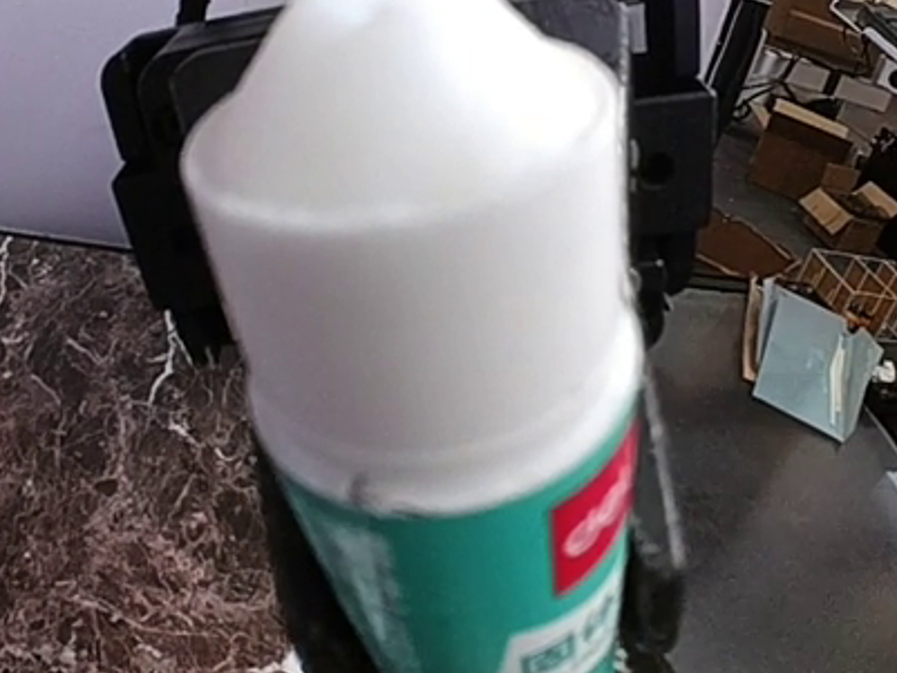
> My fingers vs the glue stick at pixel <405, 184>: how far apart, left to right?
0.006 m to the left
> How far above or below the gripper's pointing line does the glue stick at pixel <405, 184> sit in the in-hand camera?
0.076 m up
> Depth to the glue stick at pixel <405, 184>, please.
About 0.031 m
